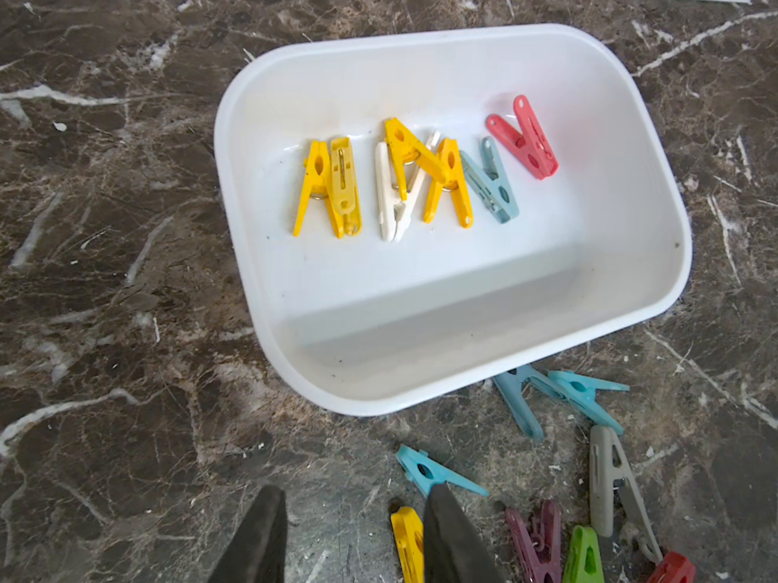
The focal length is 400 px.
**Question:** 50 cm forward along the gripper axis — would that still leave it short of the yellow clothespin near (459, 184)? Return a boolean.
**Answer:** False

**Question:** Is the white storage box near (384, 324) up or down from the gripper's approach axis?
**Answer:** Down.

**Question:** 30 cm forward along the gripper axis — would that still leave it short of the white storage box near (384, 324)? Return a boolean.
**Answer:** False

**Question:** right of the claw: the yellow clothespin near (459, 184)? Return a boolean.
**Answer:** True

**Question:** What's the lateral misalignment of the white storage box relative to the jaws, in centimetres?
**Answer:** 1.9 cm to the right.

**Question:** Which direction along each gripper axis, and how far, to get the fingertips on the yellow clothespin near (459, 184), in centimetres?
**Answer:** 6.8 cm to the right, then 2.7 cm up, then 19.1 cm forward.

